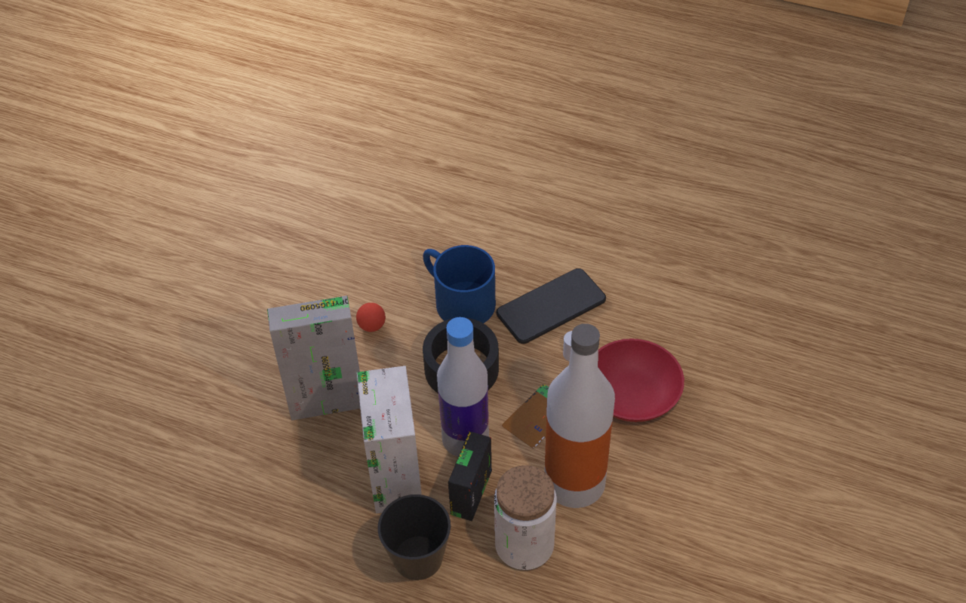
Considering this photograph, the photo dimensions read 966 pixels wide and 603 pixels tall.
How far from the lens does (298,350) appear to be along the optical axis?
61.01 inches

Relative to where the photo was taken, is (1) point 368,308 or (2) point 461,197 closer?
(1) point 368,308

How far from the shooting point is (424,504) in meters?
1.51

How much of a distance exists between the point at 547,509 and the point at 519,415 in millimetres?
242

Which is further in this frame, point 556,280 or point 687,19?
point 687,19

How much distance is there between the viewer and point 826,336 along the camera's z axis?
173.0 cm

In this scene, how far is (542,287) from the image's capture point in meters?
1.78

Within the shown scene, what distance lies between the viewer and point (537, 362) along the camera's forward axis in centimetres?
171.1

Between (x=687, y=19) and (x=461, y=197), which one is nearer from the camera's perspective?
(x=461, y=197)

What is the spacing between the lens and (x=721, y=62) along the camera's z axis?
207.7 cm

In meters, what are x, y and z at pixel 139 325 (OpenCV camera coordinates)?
(-0.471, 0.033, 1.763)

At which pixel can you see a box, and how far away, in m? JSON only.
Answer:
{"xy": [316, 356], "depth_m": 1.567}

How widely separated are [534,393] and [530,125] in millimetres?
503

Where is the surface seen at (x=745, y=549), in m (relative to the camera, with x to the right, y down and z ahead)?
(0.313, 0.296, 1.534)

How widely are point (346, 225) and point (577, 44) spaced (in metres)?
0.53

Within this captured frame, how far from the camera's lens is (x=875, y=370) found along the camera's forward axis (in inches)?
66.69

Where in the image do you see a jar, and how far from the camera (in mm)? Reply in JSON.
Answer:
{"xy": [524, 517], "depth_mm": 1424}

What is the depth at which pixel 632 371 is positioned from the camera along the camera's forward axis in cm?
169.5

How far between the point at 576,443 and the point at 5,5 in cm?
135.8
